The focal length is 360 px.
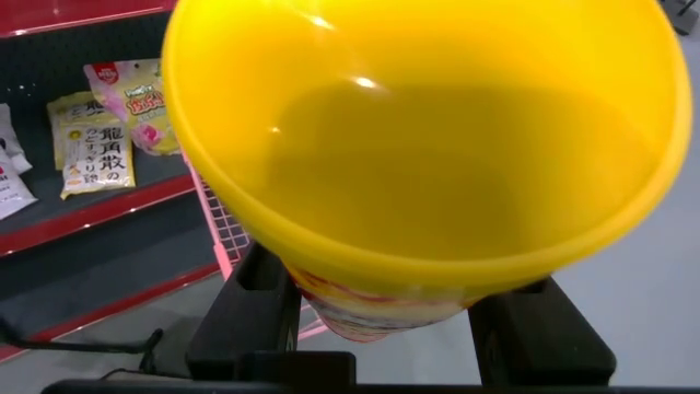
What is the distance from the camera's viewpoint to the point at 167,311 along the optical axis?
1.09 metres

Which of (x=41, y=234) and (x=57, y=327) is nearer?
(x=41, y=234)

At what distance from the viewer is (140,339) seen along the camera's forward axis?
104.5 cm

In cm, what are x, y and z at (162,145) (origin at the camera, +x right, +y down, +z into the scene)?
(-39.5, -11.6, 76.0)

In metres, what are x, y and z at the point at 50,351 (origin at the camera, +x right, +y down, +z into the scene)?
(-0.813, 0.416, 0.983)

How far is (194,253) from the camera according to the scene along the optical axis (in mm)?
1087

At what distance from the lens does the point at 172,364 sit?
40.85 inches

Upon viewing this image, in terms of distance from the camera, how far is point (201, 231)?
111.5 centimetres

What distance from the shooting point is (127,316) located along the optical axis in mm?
1058

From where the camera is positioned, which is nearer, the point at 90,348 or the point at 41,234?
the point at 41,234

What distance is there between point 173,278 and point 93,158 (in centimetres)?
44.9

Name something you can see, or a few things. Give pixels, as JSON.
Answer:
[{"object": "yellow lid", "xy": [427, 142]}]

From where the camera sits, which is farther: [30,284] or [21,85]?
[30,284]

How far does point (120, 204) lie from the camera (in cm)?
74.3

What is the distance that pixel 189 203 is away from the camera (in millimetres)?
1143

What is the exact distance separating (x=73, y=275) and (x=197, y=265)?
1.111 feet

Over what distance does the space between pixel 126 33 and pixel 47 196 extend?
14.89 inches

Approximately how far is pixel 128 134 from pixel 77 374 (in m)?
0.69
